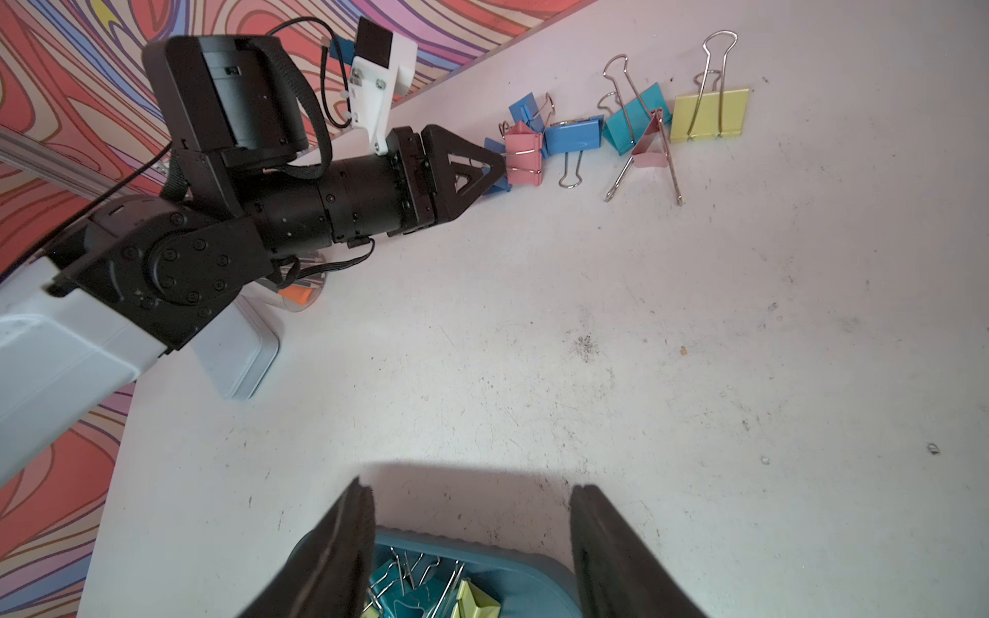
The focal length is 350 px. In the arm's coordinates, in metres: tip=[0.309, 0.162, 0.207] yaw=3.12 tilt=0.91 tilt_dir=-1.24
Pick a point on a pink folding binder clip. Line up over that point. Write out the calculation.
Pink folding binder clip: at (523, 142)
Spot straight below the gripper: (587, 474)
Offset right in the image ≈ -0.025 m
Offset up in the image ≈ 0.272 m
Image right, in the arm's axes = (cos(yaw), sin(yaw)) = (cos(3.12), sin(3.12)) = (-1.000, 0.022)
Image up, in the arm's axes = (-sin(yaw), cos(yaw)) = (-0.022, -1.000)
Move = offset right × image right + offset up × image up = -0.025 × (-1.000, 0.022) + 0.272 × (-0.022, -1.000) = (0.019, -0.273) m
New position = tip + move = (0.309, 0.162) + (0.019, -0.273) = (0.328, -0.111) m
Length of the move = √(0.019² + (-0.273)²) = 0.274 m
Already lined up (within 0.02 m)? 0.274 ≥ 0.02, so no
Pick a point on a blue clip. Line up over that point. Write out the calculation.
Blue clip: at (572, 136)
Spot straight below the gripper: (587, 474)
Offset right in the image ≈ 0.018 m (as if seen from straight overhead; perspective puts the point's pixel left of the landing spot)
Offset up in the image ≈ 0.283 m
Image right, in the arm's axes = (cos(yaw), sin(yaw)) = (cos(3.12), sin(3.12)) = (-1.000, 0.022)
Image up, in the arm's axes = (-sin(yaw), cos(yaw)) = (-0.022, -1.000)
Move = offset right × image right + offset up × image up = 0.018 × (-1.000, 0.022) + 0.283 × (-0.022, -1.000) = (-0.024, -0.283) m
New position = tip + move = (0.309, 0.162) + (-0.024, -0.283) = (0.285, -0.121) m
Length of the move = √((-0.024)² + (-0.283)²) = 0.284 m
Already lined up (within 0.02 m)? 0.284 ≥ 0.02, so no
